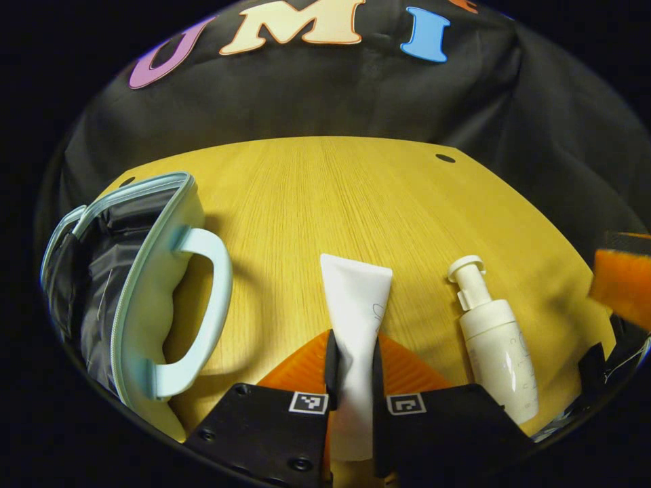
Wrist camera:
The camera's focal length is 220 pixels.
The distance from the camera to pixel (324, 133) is 0.529 m.
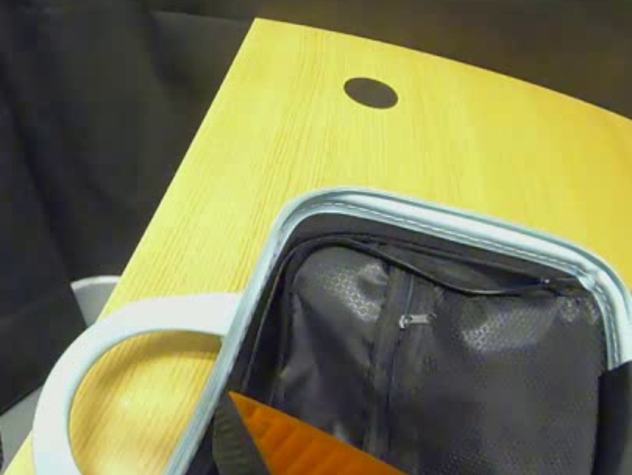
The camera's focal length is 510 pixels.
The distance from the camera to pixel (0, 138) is 0.594 m.
